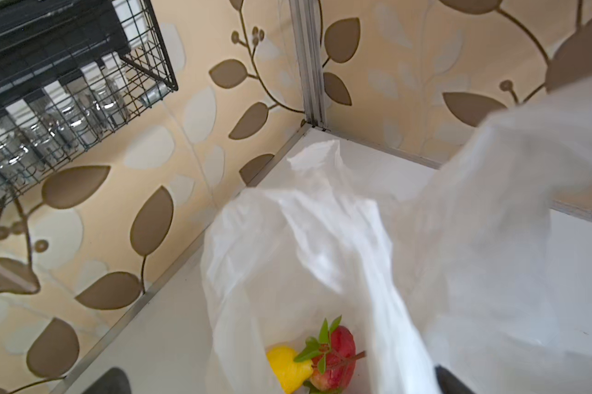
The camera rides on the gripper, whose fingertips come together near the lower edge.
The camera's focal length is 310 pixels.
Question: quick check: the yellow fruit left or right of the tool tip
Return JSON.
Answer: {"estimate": "right"}

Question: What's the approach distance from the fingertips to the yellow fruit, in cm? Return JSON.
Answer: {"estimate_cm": 17.8}

